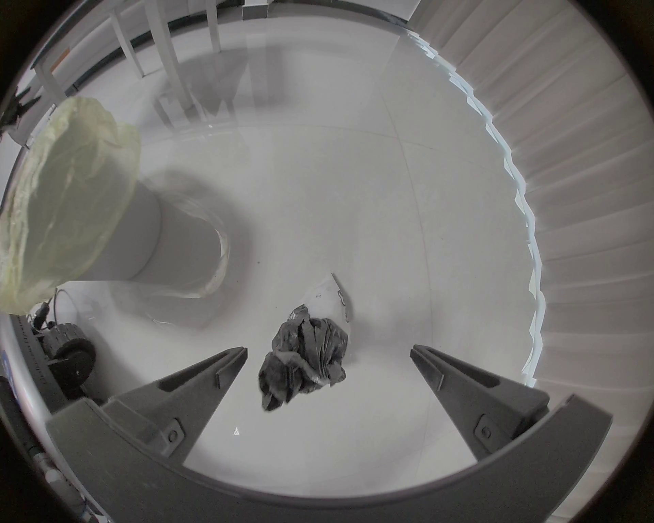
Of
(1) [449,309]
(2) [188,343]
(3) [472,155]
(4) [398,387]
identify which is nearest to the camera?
(2) [188,343]

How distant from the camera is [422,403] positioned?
28.6 cm

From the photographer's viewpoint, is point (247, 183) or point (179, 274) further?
point (247, 183)

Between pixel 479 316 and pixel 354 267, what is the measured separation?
0.36m

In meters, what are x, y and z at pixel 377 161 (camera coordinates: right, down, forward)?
(0.106, -0.212, 0.333)

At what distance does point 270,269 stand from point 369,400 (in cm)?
29.3

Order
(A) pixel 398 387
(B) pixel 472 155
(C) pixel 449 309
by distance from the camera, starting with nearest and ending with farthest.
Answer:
(A) pixel 398 387 < (C) pixel 449 309 < (B) pixel 472 155

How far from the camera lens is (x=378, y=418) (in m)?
0.27

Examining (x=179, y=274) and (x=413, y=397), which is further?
(x=413, y=397)

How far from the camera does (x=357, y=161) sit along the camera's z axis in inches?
12.72

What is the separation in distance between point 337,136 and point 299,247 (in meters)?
0.26

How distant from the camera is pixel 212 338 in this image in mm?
232

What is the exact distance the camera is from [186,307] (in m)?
0.23

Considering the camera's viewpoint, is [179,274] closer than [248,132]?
Yes

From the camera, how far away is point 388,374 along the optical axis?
0.912ft

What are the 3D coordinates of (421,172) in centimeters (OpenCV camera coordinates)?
(22.2, -21.0, 35.6)

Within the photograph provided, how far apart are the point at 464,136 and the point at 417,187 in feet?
1.40

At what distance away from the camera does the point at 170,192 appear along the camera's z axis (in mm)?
245

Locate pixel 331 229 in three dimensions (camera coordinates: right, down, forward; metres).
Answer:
(0.009, -0.055, 0.292)

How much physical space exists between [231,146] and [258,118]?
9.5 cm

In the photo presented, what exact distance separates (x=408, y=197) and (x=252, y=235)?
0.31 metres

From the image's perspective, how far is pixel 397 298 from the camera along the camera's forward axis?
298 mm

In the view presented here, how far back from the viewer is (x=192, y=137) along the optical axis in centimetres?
26.5
